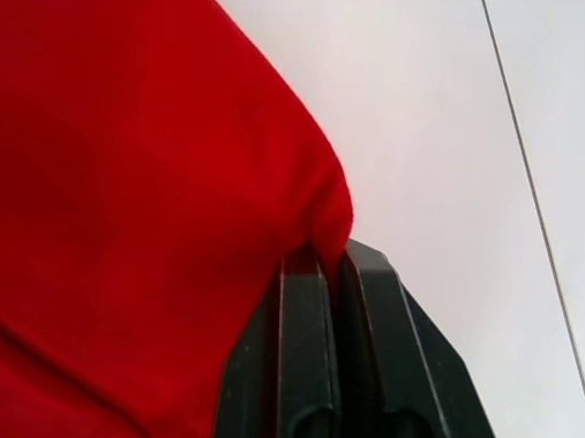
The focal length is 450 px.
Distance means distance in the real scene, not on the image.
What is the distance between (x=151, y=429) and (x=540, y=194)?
186 millimetres

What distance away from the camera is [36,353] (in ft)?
0.340

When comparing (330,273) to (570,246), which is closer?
(330,273)

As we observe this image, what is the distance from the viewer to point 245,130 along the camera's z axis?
3.64 inches

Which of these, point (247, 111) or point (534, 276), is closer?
point (247, 111)

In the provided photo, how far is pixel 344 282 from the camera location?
7.7 cm

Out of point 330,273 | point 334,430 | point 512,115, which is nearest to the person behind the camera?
point 334,430

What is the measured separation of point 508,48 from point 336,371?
0.618ft

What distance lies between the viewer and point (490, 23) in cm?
19.2

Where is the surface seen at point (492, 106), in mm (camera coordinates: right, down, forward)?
(86, -49, 192)

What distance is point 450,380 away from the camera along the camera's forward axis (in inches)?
2.41

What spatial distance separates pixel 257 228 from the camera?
0.092m

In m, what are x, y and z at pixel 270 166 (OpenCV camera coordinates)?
(-0.004, -0.011, 0.091)

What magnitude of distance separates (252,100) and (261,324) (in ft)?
0.154

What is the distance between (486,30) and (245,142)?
151 millimetres

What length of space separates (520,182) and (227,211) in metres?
0.157

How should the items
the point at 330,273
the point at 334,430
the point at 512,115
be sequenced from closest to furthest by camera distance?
1. the point at 334,430
2. the point at 330,273
3. the point at 512,115

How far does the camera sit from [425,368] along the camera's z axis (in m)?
0.062

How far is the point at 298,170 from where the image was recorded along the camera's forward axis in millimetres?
89

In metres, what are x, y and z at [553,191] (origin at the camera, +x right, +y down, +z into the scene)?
(0.122, -0.013, 0.207)

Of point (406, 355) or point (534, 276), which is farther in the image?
point (534, 276)

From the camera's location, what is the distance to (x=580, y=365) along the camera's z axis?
0.704 ft

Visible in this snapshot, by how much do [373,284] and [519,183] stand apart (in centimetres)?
15.7
